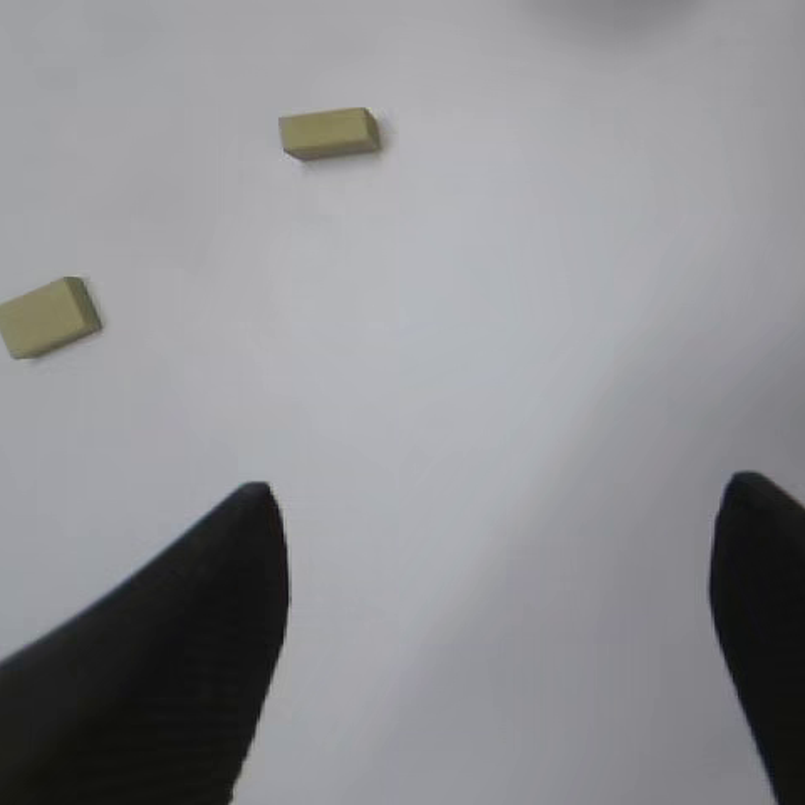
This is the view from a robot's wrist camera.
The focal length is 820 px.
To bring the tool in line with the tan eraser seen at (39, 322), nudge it left.
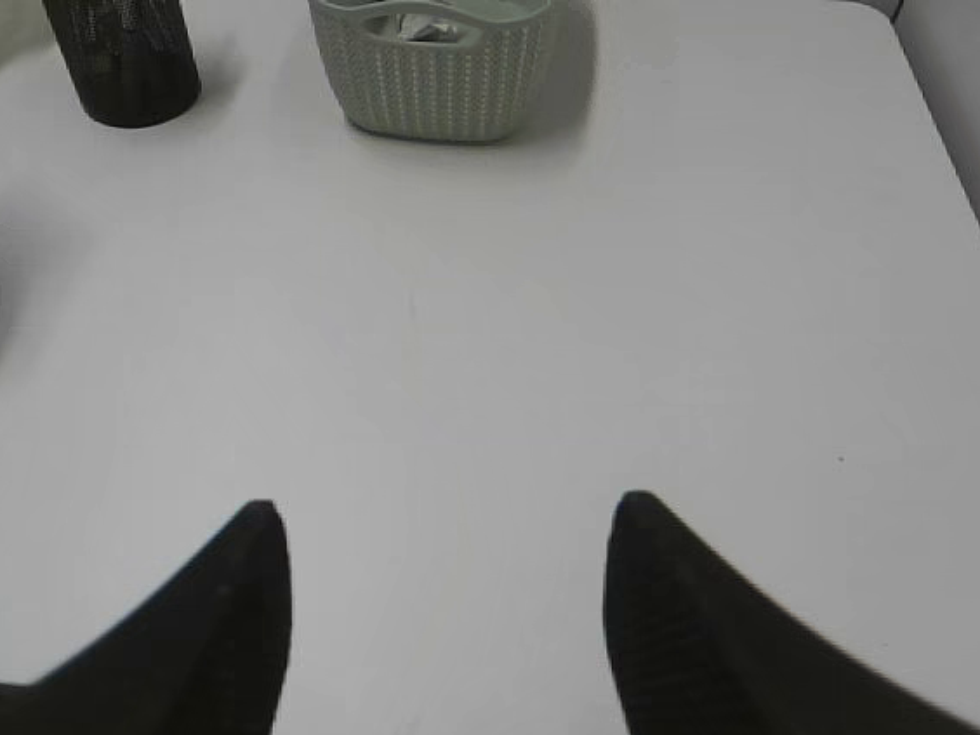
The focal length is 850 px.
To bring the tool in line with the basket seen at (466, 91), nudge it right.
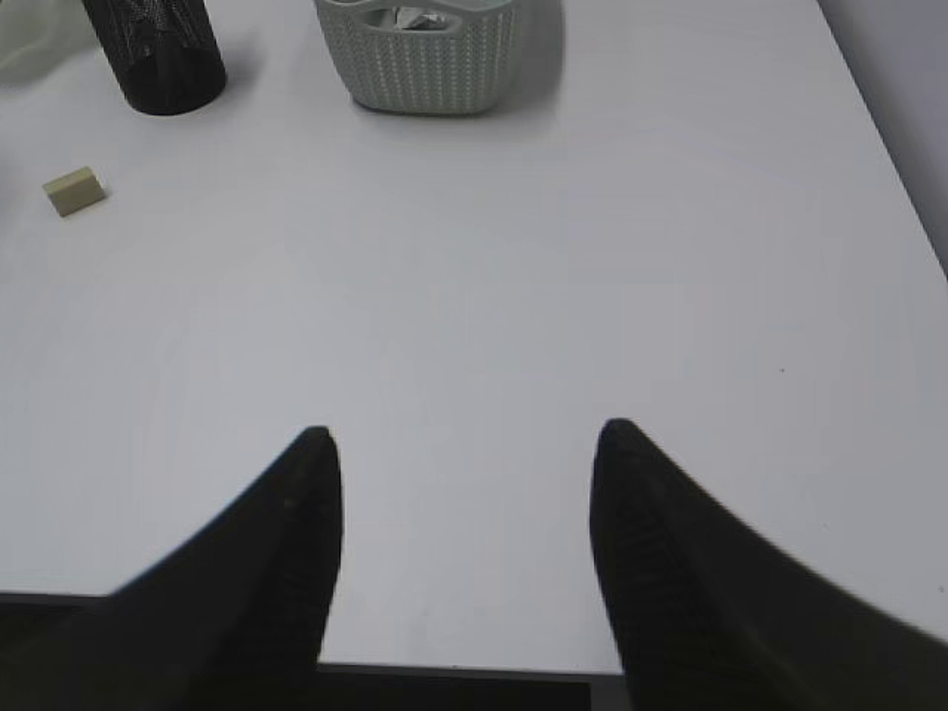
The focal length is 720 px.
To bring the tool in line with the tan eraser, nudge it left.
